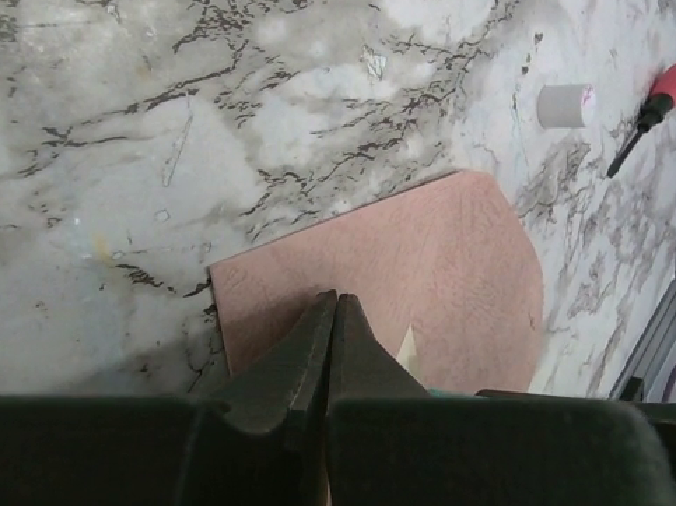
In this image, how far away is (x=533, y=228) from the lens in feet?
0.87

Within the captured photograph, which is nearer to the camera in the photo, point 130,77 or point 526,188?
point 130,77

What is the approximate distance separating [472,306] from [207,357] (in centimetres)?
12.5

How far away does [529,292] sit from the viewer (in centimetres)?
26.3

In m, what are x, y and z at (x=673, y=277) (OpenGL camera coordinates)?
(0.371, -0.027, -0.587)

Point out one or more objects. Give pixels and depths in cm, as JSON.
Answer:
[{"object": "red-handled screwdriver", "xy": [657, 111], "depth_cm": 39.0}, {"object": "small white cap", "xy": [564, 105], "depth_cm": 24.5}]

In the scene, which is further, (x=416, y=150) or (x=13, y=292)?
(x=416, y=150)

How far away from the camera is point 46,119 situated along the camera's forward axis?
0.10 m

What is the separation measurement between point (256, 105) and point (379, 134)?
48 millimetres

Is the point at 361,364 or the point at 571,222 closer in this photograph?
the point at 361,364

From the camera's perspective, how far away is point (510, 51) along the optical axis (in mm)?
223

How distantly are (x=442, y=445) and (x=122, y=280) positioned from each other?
92 mm

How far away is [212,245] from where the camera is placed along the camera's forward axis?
12.5 cm

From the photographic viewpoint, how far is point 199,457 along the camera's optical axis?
1.46 inches

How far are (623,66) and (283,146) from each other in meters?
0.31

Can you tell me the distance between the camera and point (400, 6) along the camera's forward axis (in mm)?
165

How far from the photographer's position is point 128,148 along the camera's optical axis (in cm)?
10.7

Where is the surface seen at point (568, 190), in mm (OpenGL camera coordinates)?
(128, 35, -298)
